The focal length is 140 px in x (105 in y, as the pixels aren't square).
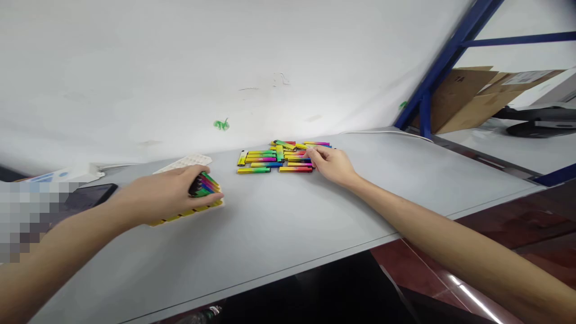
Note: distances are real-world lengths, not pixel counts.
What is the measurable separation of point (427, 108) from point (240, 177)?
64.9 centimetres

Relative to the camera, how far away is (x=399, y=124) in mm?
555

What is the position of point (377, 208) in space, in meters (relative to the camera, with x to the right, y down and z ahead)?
(0.145, 0.101, 0.240)

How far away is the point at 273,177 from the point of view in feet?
1.102

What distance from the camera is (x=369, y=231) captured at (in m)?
0.236

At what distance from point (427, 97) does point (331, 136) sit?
330 mm

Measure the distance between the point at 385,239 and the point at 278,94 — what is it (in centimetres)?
45.0

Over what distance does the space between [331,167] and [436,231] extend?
17.6cm

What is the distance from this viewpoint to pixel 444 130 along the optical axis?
499 millimetres

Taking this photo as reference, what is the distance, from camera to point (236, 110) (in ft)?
1.206

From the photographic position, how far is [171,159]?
41.3 centimetres

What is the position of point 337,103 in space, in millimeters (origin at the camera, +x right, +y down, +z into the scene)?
(140, -232, 430)

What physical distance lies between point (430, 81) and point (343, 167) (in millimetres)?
489

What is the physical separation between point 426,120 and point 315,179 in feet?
1.621

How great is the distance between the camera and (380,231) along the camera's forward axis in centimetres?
23.4

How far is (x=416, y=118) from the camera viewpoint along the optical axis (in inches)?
21.16

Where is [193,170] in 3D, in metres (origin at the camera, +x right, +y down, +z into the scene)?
(-0.159, 0.017, 0.232)

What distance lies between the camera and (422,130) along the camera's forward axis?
497 millimetres
